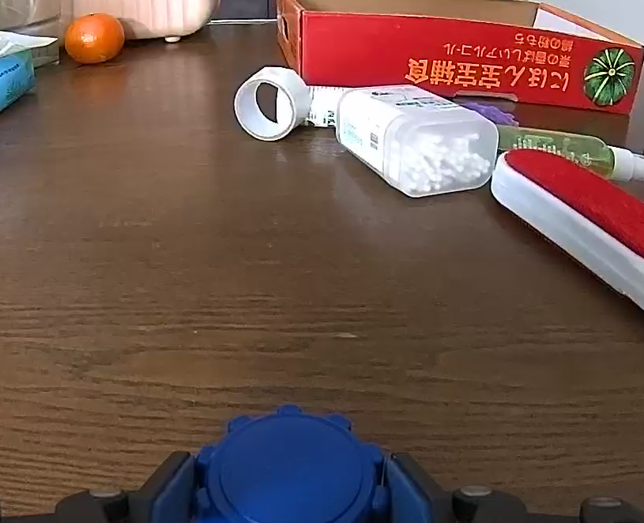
Q1. Point (610, 152) and point (109, 449): which is further from the camera?
A1. point (610, 152)

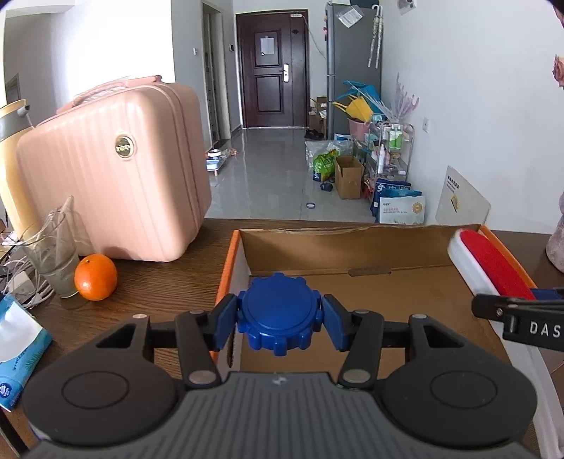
Q2. Point (275, 168) and point (454, 65): which is further from the camera?
A2. point (275, 168)

